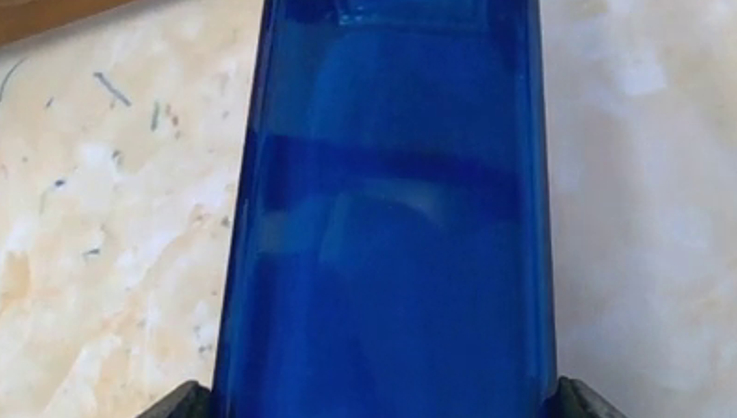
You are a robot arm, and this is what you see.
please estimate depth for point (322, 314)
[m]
It's 0.138 metres away.
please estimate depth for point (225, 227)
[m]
It's 0.261 metres away.
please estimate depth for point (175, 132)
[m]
It's 0.283 metres away.
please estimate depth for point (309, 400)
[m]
It's 0.130 metres away.
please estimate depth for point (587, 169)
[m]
It's 0.218 metres away.
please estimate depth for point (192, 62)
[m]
It's 0.290 metres away.
